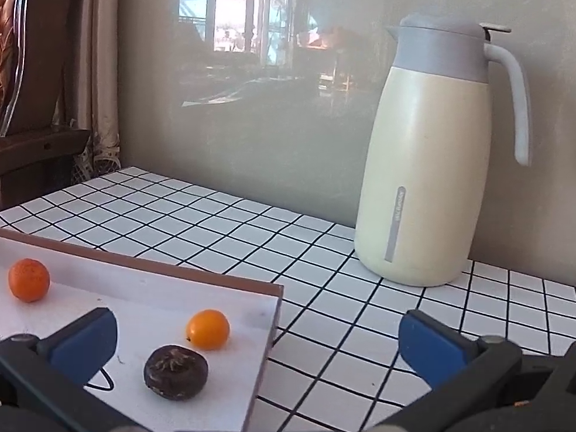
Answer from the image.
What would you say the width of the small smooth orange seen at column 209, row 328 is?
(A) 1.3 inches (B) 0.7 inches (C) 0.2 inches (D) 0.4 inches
A
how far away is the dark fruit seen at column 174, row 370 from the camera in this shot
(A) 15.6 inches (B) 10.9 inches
B
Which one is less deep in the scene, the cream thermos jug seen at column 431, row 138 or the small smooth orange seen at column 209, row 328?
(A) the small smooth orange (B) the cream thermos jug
A
